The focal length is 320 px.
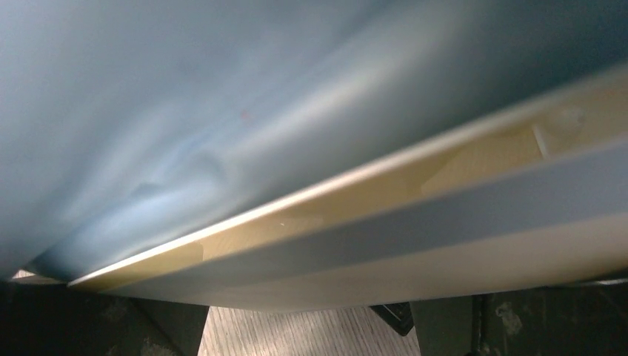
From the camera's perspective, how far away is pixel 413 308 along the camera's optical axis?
0.123 metres

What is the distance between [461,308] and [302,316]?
0.100m

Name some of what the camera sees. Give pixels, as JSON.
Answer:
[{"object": "grey band", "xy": [459, 211]}, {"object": "credit card", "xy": [333, 206]}]

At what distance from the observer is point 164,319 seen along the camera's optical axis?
91 millimetres

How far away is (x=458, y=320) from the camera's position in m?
0.085

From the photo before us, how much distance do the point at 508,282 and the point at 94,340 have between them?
8.3 centimetres

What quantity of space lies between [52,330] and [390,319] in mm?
121

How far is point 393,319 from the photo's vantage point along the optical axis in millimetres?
140

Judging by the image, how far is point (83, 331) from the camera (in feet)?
0.202

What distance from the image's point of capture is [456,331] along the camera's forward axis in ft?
0.282

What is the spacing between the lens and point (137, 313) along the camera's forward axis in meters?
0.077

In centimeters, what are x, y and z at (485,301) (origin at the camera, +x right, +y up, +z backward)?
(3.8, -2.8, -7.2)

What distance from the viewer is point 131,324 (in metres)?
0.075

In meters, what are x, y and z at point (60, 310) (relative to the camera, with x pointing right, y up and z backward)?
(-0.045, -0.023, -0.056)

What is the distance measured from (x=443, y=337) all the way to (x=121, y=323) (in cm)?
8.6
